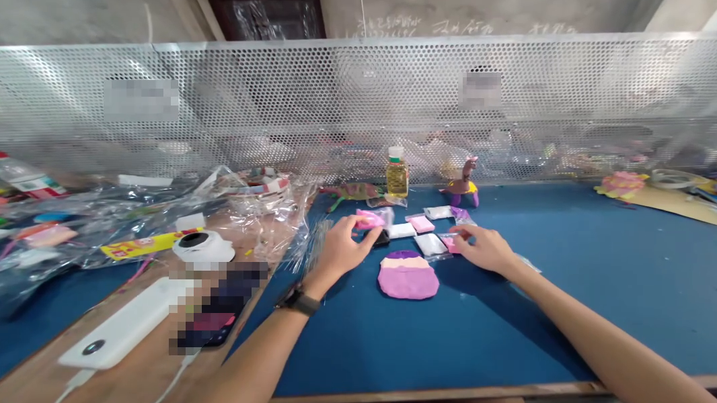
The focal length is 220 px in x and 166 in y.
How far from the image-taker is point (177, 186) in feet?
2.634

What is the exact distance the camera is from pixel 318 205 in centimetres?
66.6

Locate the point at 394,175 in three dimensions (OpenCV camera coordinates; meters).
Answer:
(0.104, -0.096, 0.612)

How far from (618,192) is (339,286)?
0.865m

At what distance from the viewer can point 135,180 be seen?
2.682ft

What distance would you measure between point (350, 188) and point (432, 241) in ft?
0.990

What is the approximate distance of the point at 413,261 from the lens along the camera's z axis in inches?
17.17

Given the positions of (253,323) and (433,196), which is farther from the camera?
(433,196)

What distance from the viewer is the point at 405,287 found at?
1.249 feet

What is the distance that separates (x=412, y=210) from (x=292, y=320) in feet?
1.304

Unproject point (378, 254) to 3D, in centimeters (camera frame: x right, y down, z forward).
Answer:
(4.4, 14.8, 46.5)

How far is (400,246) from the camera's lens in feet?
1.566

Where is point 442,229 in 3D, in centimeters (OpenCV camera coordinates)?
(20.2, 8.9, 50.7)

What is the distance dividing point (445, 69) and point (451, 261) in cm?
109.7

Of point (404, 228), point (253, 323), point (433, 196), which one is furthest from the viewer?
point (433, 196)

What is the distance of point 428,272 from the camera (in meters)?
0.406

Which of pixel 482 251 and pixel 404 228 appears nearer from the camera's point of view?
pixel 482 251

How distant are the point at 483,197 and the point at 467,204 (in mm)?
96

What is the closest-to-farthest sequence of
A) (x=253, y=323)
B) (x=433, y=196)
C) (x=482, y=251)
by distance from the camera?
(x=482, y=251) → (x=253, y=323) → (x=433, y=196)

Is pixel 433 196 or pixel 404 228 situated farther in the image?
pixel 433 196

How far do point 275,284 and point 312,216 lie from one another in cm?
23.5

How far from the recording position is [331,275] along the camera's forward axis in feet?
1.195

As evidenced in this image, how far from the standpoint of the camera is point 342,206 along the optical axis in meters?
0.651
